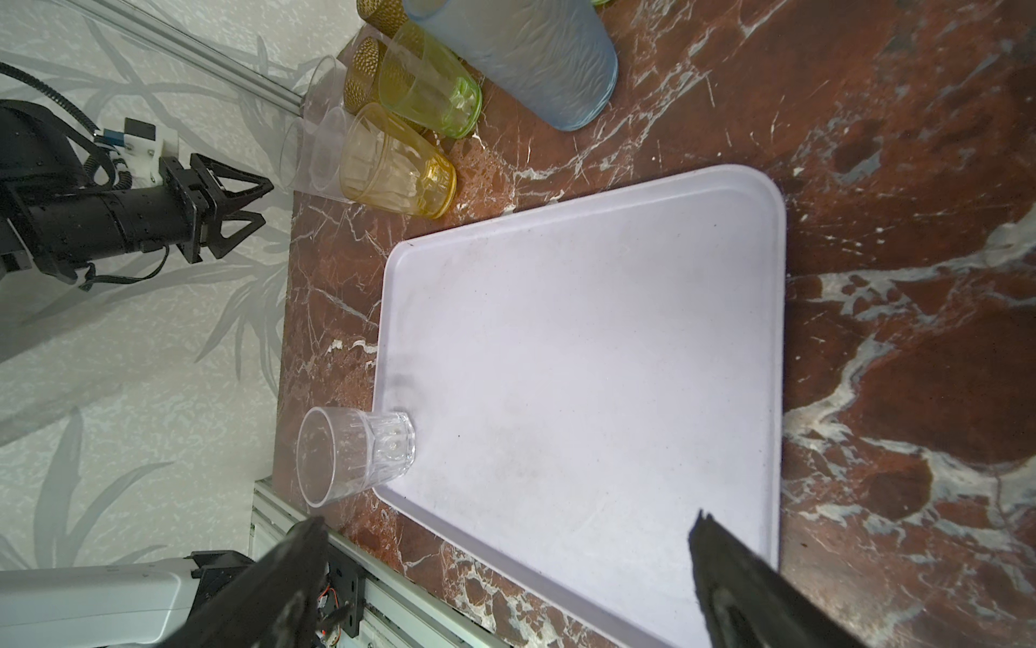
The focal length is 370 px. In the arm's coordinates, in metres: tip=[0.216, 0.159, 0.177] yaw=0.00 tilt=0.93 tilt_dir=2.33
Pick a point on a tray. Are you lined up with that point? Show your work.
Tray: at (584, 322)
Going straight down, the gripper lands at: (688, 450)
Offset right in the image ≈ -0.065 m
Offset up in the image ≈ 0.079 m
Image right, in the arm's axes = (cos(yaw), sin(yaw)) = (cos(0.00), sin(0.00)) = (1.000, 0.000)
Image up, in the arm's axes = (-sin(yaw), cos(yaw)) = (0.000, 1.000)
Move = offset right × image right + offset up × image up = -0.065 × (1.000, 0.000) + 0.079 × (0.000, 1.000) = (-0.065, 0.079) m
Goal = tip + move = (0.216, 0.159) + (-0.065, 0.079) = (0.151, 0.238) m
Length of the move = √((-0.065)² + 0.079²) = 0.102 m
Lined up (within 0.02 m)? 0.102 ≥ 0.02, so no
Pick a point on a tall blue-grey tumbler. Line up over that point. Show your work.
Tall blue-grey tumbler: at (541, 48)
Going straight down, the gripper lands at: (688, 450)
Offset right in the image ≈ -0.043 m
Offset up in the image ≈ 0.225 m
Image right, in the arm's axes = (cos(yaw), sin(yaw)) = (cos(0.00), sin(0.00)) = (1.000, 0.000)
Image up, in the arm's axes = (-sin(yaw), cos(yaw)) = (0.000, 1.000)
Move = offset right × image right + offset up × image up = -0.043 × (1.000, 0.000) + 0.225 × (0.000, 1.000) = (-0.043, 0.225) m
Goal = tip + move = (0.216, 0.159) + (-0.043, 0.225) = (0.173, 0.384) m
Length of the move = √((-0.043)² + 0.225²) = 0.229 m
Already lined up (within 0.02 m)? 0.229 ≥ 0.02, so no
